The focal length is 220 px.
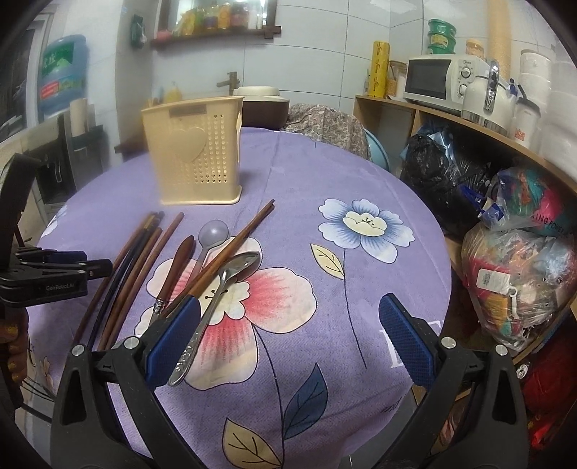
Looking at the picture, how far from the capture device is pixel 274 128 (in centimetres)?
84.0

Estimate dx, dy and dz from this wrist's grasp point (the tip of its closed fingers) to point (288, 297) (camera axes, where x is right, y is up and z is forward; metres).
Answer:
(-0.002, -0.022, 0.068)

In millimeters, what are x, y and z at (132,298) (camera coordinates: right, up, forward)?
(-154, -64, 170)

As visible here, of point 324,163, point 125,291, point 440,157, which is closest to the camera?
point 125,291

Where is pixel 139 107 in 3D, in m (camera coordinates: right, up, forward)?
(-0.844, 0.708, 0.891)

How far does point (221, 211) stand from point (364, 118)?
1304 millimetres

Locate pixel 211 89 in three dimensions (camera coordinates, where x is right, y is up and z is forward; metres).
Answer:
(-0.456, 0.846, 1.053)

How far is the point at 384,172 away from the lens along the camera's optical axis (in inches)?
18.75

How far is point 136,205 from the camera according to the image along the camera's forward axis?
12.03 inches

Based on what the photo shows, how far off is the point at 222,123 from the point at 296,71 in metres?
1.148

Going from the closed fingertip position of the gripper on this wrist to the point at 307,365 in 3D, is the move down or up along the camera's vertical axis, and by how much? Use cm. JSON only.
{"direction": "down", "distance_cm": 6.2}

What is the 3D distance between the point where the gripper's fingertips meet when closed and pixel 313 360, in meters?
0.065

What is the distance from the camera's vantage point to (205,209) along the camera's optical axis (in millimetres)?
307

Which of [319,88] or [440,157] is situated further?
[319,88]

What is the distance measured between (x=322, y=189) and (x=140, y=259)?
0.300 m

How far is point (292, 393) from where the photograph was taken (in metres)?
0.125

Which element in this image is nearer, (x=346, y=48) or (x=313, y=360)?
(x=313, y=360)

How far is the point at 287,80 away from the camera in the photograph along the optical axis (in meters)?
1.083

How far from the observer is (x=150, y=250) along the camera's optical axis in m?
0.228

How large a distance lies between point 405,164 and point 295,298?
73.5cm

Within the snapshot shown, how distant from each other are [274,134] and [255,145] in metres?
0.115

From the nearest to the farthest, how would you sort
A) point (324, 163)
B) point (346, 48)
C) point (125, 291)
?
point (125, 291) → point (324, 163) → point (346, 48)

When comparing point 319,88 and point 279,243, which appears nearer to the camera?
point 279,243

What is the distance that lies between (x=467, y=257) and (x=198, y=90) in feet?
4.851

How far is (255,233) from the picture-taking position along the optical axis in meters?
0.268

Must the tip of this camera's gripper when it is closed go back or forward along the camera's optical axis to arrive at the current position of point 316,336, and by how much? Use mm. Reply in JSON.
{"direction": "forward", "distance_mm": 35}

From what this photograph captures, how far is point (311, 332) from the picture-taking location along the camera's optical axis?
168mm
